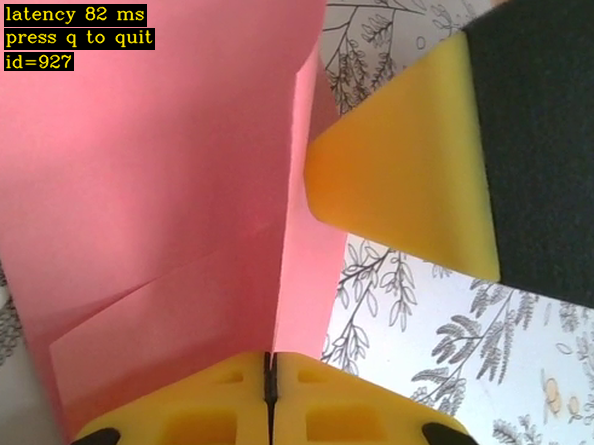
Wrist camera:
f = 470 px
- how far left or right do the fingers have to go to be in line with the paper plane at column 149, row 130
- left 2.5cm
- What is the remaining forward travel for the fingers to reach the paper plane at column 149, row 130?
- 2.6cm
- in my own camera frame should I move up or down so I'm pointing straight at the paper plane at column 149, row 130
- up
